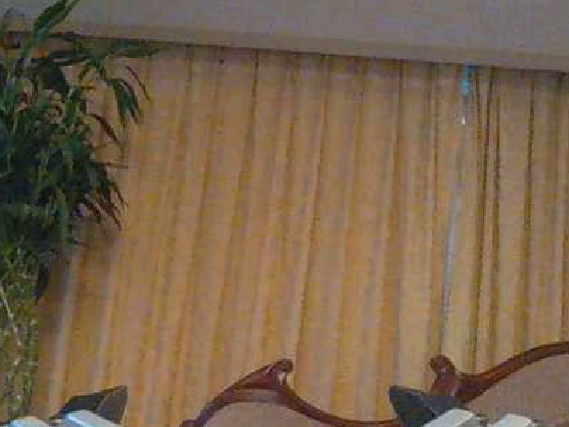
Operator: The point at (534, 392) is it farther from camera than the point at (409, 288)?
Robot: No
Operator: Range to the point at (147, 343) in meters? Digits only.
Robot: 2.48
Operator: How far away does the point at (68, 69) sit from the point where this was shot in meters? Digits only.
Robot: 2.47
Operator: The point at (68, 69) from the point at (214, 124), distance in meters? Digits only.
Robot: 0.71
Operator: distance from camera to the point at (86, 245) in meters? Digits only.
Robot: 2.30
Operator: Estimate depth: the point at (214, 124). (in meters) Digits only.
Robot: 2.70
